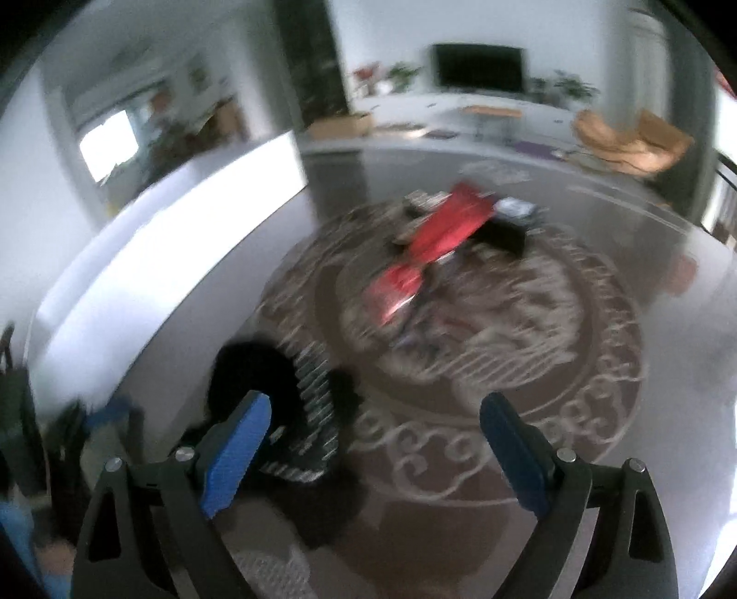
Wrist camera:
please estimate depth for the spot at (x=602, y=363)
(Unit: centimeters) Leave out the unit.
16.1
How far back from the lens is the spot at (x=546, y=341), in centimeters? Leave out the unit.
18.4
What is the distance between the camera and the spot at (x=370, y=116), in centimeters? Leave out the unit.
232.0
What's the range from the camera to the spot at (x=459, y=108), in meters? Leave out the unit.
2.012
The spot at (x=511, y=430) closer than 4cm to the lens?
no
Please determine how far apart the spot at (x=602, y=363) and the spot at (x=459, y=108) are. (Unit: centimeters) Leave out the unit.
275.8
